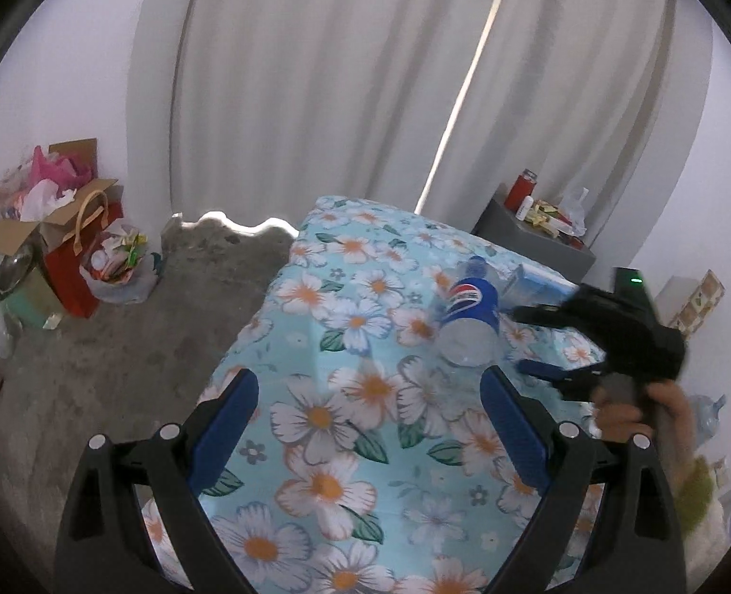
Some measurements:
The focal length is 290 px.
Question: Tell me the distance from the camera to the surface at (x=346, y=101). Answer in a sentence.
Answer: Judging by eye, the surface at (x=346, y=101) is 0.934 m from the camera.

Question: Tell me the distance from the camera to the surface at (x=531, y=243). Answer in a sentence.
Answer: Judging by eye, the surface at (x=531, y=243) is 1.014 m from the camera.

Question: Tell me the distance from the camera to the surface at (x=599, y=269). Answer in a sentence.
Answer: Judging by eye, the surface at (x=599, y=269) is 1.163 m from the camera.

